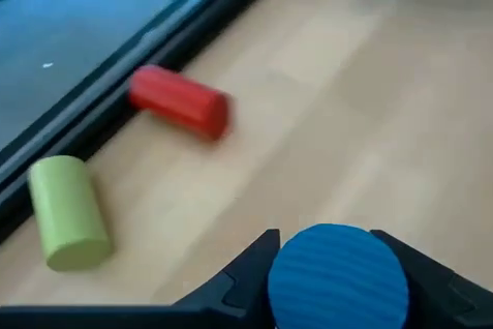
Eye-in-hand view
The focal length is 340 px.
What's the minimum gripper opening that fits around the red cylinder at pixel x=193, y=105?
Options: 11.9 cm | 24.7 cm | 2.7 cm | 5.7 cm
2.7 cm
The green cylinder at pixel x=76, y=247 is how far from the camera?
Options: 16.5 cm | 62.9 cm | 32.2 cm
16.5 cm
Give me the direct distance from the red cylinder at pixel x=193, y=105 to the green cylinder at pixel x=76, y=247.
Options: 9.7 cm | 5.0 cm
9.7 cm
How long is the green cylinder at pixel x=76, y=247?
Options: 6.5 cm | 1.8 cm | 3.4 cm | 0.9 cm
6.5 cm
